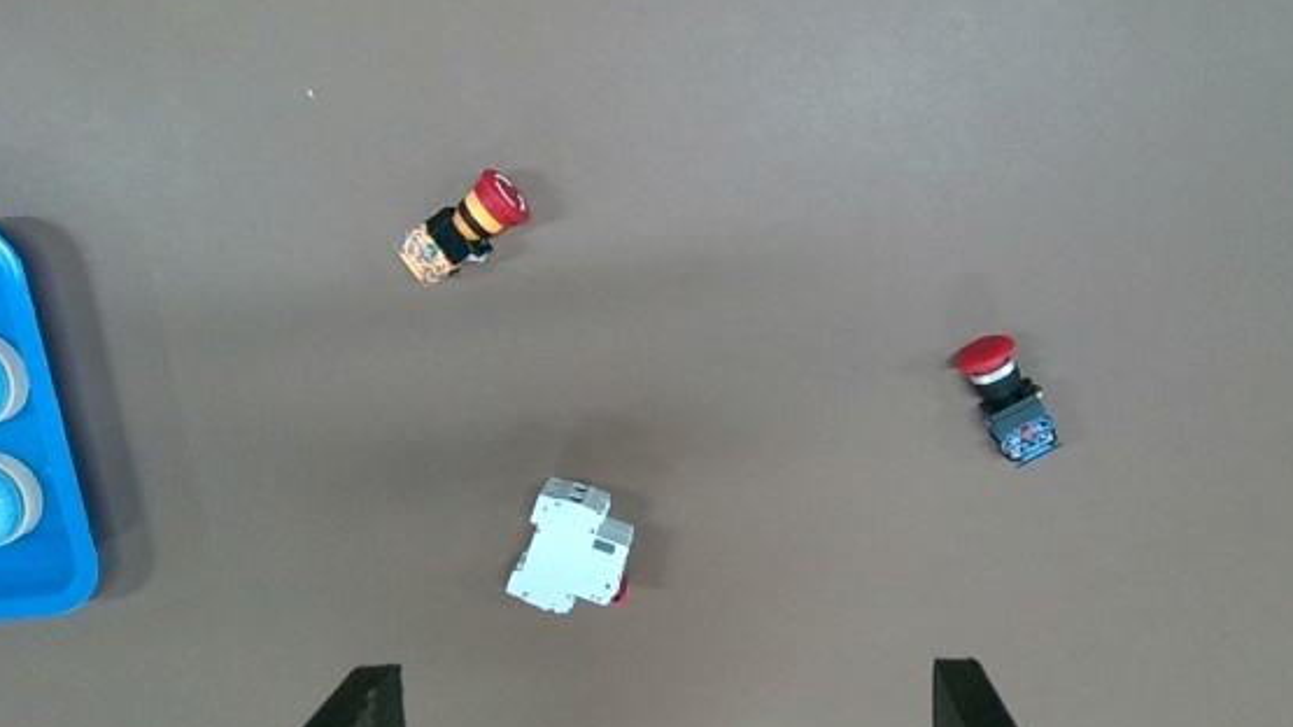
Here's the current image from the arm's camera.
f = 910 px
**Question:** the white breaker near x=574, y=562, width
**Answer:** Just about 6.2 cm.

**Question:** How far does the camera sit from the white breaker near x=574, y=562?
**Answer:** The white breaker near x=574, y=562 sits about 57.8 cm away.

